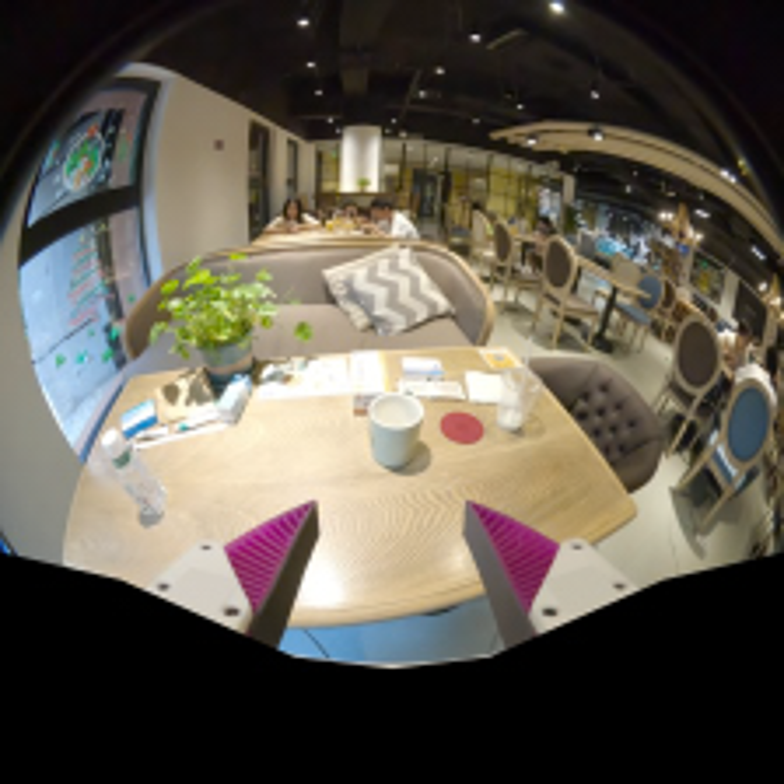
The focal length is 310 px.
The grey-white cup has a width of 75 mm.
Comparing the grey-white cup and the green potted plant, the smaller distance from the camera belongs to the grey-white cup.
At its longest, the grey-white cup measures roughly 128 mm.
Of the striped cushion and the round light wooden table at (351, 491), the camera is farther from the striped cushion.
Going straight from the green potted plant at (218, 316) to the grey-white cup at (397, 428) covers 425 mm.
